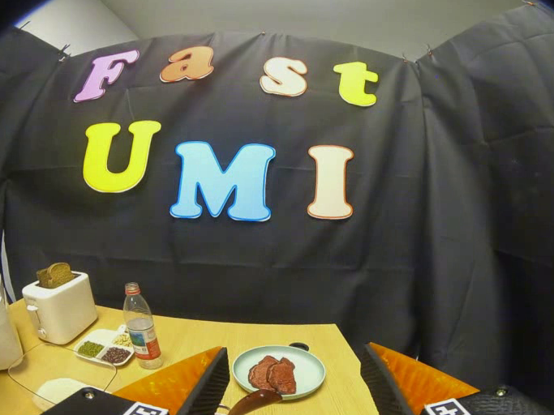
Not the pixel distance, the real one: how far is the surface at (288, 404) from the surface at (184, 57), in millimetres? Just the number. 1344
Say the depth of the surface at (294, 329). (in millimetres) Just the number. 687
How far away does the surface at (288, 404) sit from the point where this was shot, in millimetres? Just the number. 348
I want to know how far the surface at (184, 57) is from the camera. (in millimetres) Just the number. 892
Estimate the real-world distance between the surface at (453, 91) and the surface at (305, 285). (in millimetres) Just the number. 1055
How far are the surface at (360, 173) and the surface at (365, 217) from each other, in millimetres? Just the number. 189
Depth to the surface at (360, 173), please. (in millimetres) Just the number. 925
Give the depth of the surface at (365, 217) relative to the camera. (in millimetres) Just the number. 897
